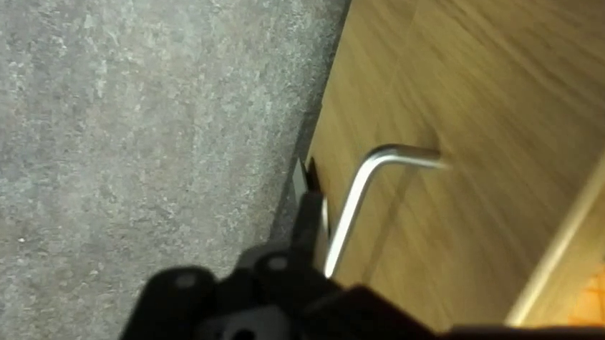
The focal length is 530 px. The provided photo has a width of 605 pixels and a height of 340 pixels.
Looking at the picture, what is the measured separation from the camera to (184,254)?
1.187 m

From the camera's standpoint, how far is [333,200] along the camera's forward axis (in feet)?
2.419

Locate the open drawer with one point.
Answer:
(519,71)

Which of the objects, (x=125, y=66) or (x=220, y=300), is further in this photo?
(x=125, y=66)

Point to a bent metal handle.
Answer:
(354, 199)

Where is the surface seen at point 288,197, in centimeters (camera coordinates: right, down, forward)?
(-2.6, 5.5, 109.7)

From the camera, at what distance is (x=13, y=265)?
1147 mm

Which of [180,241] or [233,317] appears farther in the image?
[180,241]

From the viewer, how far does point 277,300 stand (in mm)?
107

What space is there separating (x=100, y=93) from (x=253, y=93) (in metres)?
0.262

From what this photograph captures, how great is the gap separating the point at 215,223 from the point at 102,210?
218 mm

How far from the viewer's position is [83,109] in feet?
3.189

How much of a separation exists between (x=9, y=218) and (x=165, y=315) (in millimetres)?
1112

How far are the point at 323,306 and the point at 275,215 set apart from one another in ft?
3.499

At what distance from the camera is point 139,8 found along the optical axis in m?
0.886

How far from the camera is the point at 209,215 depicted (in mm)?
1139

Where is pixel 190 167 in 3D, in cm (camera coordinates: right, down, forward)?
(-21.8, -0.7, 106.6)

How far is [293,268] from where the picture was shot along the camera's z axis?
0.382 ft

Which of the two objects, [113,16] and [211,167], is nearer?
[113,16]
